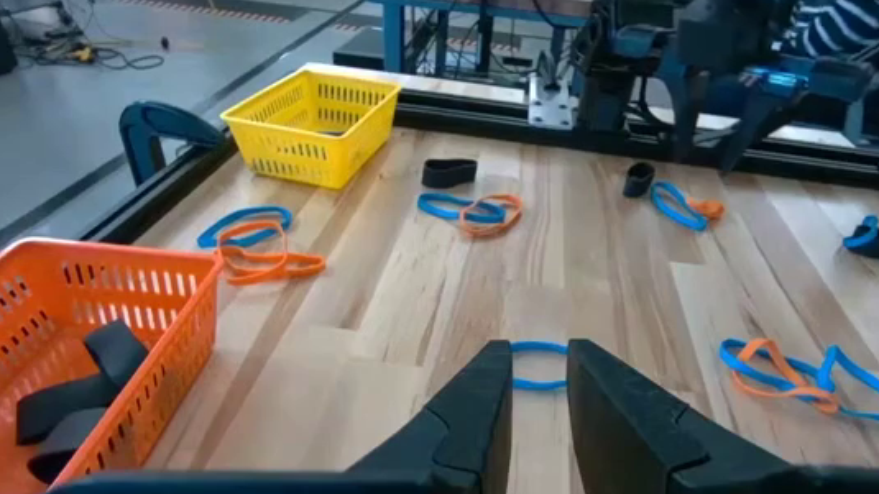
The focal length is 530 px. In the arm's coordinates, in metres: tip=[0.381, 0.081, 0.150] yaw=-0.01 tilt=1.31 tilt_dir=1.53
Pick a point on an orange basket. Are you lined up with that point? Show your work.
Orange basket: at (59, 286)
Going straight down, the gripper lands: below the image
Gap right in the image ≈ -0.249 m
Gap up in the image ≈ 0.163 m
Image right, in the arm's axes = (cos(yaw), sin(yaw)) = (cos(-0.01), sin(-0.01)) = (1.000, -0.010)
Image up, in the arm's axes = (-sin(yaw), cos(yaw)) = (0.010, 1.000)
Move = gap right × image right + gap up × image up = -0.249 × (1.000, -0.010) + 0.163 × (0.010, 1.000) = (-0.247, 0.165) m
Target = tip + move = (0.381, 0.081) + (-0.247, 0.165) = (0.134, 0.246) m
Distance to move = √((-0.247)² + 0.165²) = 0.297 m
Lined up (within 0.02 m)? 0.297 ≥ 0.02, so no
